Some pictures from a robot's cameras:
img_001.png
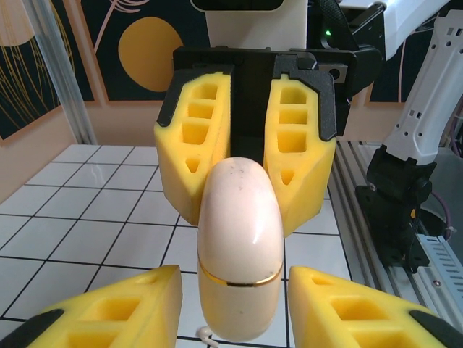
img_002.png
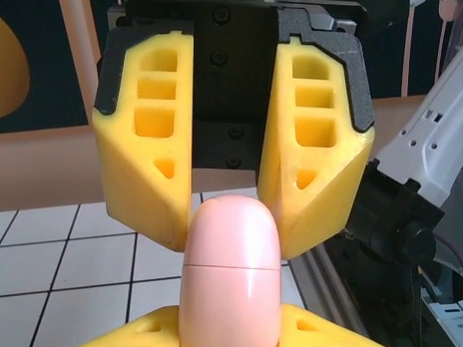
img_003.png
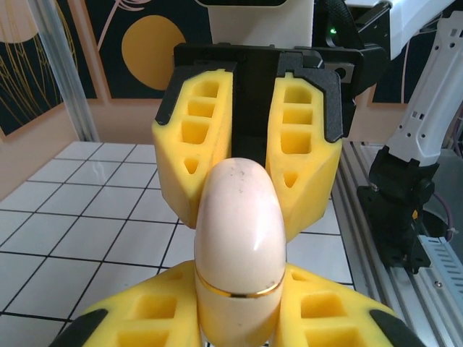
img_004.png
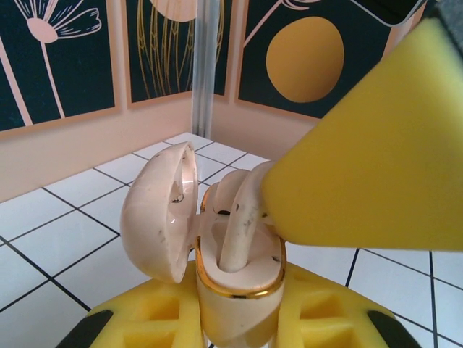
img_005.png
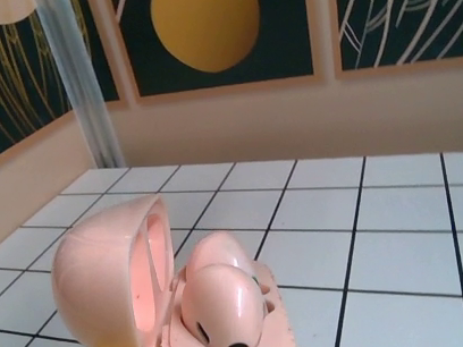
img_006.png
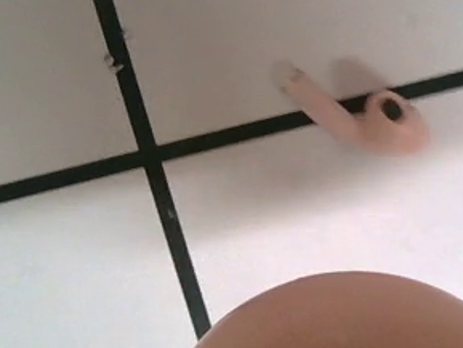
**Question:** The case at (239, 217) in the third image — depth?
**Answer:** about 2.5 inches

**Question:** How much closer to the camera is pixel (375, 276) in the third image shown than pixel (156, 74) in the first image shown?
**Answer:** 12.3 inches

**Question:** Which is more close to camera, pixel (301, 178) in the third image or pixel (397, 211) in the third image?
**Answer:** pixel (301, 178) in the third image

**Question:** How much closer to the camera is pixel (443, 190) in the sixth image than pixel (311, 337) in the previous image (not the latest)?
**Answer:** 9.3 inches

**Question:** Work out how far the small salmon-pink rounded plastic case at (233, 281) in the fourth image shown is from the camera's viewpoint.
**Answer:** about 2.5 inches

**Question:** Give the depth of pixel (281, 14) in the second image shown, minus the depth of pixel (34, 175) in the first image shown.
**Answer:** -22.4 inches

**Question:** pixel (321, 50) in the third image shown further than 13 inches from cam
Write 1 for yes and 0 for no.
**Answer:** 0

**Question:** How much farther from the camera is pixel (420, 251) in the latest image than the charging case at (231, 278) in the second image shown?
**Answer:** 2.8 inches

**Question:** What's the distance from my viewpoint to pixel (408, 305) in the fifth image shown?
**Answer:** about 15.3 inches

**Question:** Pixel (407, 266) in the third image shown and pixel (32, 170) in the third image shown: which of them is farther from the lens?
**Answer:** pixel (32, 170) in the third image shown

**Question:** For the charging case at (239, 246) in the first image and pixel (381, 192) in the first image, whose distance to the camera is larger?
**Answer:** pixel (381, 192) in the first image

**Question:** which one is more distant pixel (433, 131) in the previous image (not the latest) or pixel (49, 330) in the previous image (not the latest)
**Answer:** pixel (433, 131) in the previous image (not the latest)

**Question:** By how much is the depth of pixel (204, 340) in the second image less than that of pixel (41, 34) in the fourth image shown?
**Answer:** 13.9 inches

